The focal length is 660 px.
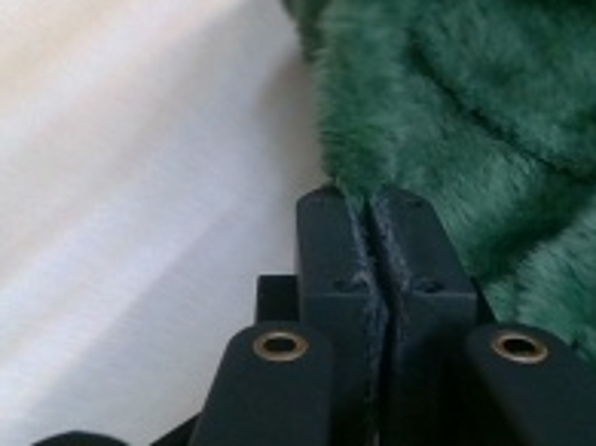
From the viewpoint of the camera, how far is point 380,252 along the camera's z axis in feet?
0.303

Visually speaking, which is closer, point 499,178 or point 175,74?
point 499,178

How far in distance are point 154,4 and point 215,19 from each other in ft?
0.054

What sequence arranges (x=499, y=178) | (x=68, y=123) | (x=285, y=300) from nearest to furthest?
(x=285, y=300), (x=499, y=178), (x=68, y=123)

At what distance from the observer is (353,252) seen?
90mm

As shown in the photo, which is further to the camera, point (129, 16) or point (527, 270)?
point (129, 16)

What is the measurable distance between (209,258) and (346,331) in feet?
0.216

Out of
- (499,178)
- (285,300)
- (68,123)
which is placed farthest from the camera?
(68,123)

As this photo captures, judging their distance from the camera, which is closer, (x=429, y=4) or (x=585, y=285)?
(x=585, y=285)

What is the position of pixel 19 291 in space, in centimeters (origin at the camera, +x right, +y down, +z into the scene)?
(-5.7, 1.4, 13.5)

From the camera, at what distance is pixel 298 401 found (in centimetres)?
6.5

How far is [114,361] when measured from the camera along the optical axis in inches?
5.17

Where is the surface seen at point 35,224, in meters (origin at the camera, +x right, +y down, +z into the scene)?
(-0.056, 0.000, 0.141)

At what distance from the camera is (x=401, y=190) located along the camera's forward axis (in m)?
0.107

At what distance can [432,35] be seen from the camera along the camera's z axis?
0.443ft

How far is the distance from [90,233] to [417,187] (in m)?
0.069

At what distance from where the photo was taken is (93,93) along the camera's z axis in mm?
156

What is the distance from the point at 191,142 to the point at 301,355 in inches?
3.60

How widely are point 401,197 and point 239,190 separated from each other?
0.053m

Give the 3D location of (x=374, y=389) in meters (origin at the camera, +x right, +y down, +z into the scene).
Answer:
(0.010, 0.021, 0.084)

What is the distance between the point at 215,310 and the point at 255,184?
0.031 metres

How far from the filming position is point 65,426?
0.125 metres

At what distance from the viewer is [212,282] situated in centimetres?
14.0
